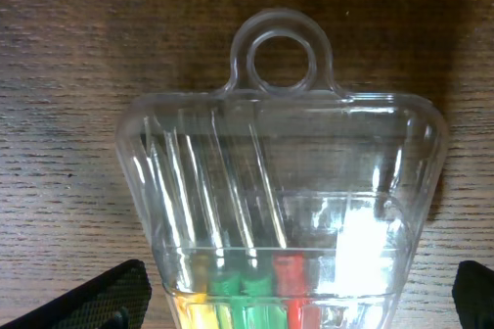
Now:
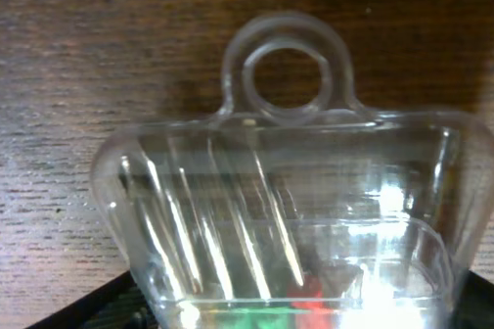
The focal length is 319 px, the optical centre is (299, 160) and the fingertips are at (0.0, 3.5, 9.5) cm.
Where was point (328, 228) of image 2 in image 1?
[309, 200]
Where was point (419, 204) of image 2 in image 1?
[385, 178]
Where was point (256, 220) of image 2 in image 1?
[247, 191]
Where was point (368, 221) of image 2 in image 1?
[343, 194]
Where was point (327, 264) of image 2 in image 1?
[307, 234]
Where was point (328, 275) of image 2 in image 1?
[307, 245]
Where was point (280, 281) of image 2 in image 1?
[265, 242]
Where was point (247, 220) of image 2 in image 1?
[239, 189]
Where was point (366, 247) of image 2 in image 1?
[341, 218]
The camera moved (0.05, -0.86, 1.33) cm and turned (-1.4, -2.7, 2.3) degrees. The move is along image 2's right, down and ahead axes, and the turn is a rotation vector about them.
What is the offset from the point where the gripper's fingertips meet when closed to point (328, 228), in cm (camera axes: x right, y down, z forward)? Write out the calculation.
In image 1: (309, 200)
Lens distortion: small
With the camera's turn undone = (309, 200) rotated by (1.4, 2.7, -2.3) degrees = (325, 191)
Shift in y = 191 − 228 = -37 px
Pixels from centre = 191 − 160 = 31 px
Depth = (focal length × move down − pixels from centre × move ahead) / shift = (319 × (-0.86) − 31 × 1.33) / (-37) = (-274.34 − 41.23) / (-37) = -315.57 / (-37) = 8.5 cm
Right of the camera = (x − centre x) × depth / focal length = (328 − 299) × 8.5 / 319 = 0.8 cm
Down from the camera = (y − centre y) × depth / focal length = (228 − 160) × 8.5 / 319 = 1.8 cm
Offset = (right, down, depth) − fingertips = (0.8, 1.8, 8.5) − (0.0, 3.5, 9.5) = (0.8, -1.7, -1.0) cm
Would the fingertips close on that exact spot? no
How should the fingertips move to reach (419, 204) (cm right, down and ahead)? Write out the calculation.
In image 1: (385, 178)
Lens distortion: small
With the camera's turn undone = (385, 178) rotated by (1.4, 2.7, -2.3) degrees = (402, 167)
Shift in y = 167 − 204 = -37 px
Pixels from centre = 167 − 160 = 7 px
Depth = (focal length × move down − pixels from centre × move ahead) / shift = (319 × (-0.86) − 7 × 1.33) / (-37) = (-274.34 − 9.31) / (-37) = -283.65 / (-37) = 7.7 cm
Right of the camera = (x − centre x) × depth / focal length = (419 − 299) × 7.7 / 319 = 2.9 cm
Down from the camera = (y − centre y) × depth / focal length = (204 − 160) × 7.7 / 319 = 1.1 cm
Offset = (right, down, depth) − fingertips = (2.9, 1.1, 7.7) − (0.0, 3.5, 9.5) = (2.9, -2.4, -1.8) cm
Would the fingertips close on that exact spot? no
